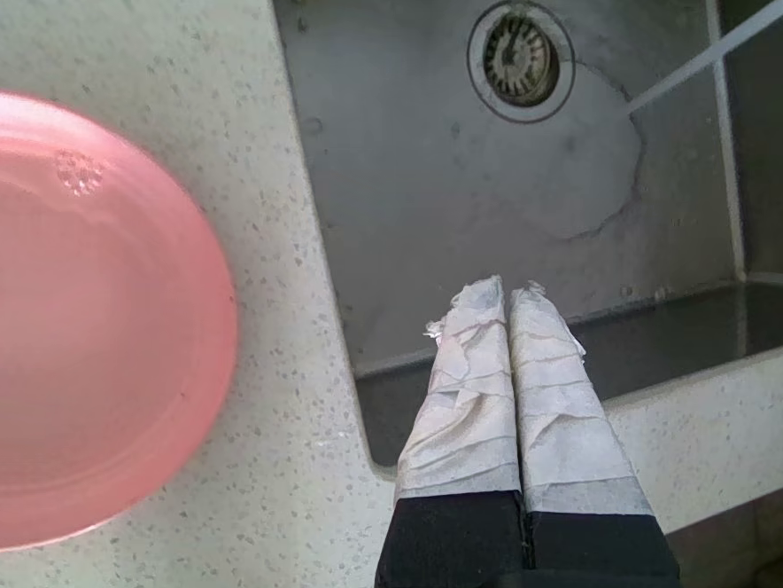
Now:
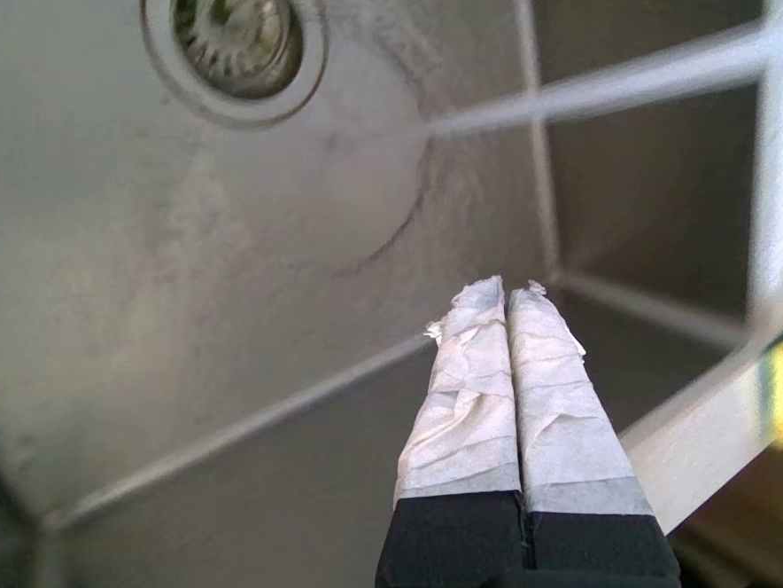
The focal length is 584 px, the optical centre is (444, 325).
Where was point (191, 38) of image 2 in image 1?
[490, 67]
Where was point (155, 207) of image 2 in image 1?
[452, 167]
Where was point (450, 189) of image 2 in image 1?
[655, 190]
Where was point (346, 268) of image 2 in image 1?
[570, 235]
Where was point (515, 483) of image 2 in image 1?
on the gripper
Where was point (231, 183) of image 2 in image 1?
[500, 159]
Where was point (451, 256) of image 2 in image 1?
[652, 243]
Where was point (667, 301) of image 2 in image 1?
out of view
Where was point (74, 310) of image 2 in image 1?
[393, 225]
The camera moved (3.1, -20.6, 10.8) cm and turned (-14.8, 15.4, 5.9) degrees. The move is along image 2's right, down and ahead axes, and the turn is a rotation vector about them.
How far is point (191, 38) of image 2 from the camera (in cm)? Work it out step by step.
Same point in image 1: (490, 67)
Lens distortion: small
Corrected for the turn = (490, 67) rotated by (14.8, -15.4, -5.9) degrees = (284, -147)
Shift in y = -147 − 38 = -185 px
Pixels from centre = -147 − 325 = -472 px
Depth = (focal length × move down − pixels from centre × move ahead) ÷ shift = (584 × (-20.6) − (-472) × 10.8) ÷ (-185) = (-12030.4 − (-5097.6)) ÷ (-185) = -6932.8 ÷ (-185) = 37.5 cm
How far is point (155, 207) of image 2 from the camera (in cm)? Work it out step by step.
Same point in image 1: (452, 167)
Lens distortion: small
Corrected for the turn = (452, 167) rotated by (14.8, -15.4, -5.9) degrees = (254, -14)
Shift in y = -14 − 207 = -221 px
Pixels from centre = -14 − 325 = -339 px
Depth = (focal length × move down − pixels from centre × move ahead) ÷ shift = (584 × (-20.6) − (-339) × 10.8) ÷ (-221) = (-12030.4 − (-3661.2)) ÷ (-221) = -8369.2 ÷ (-221) = 37.9 cm
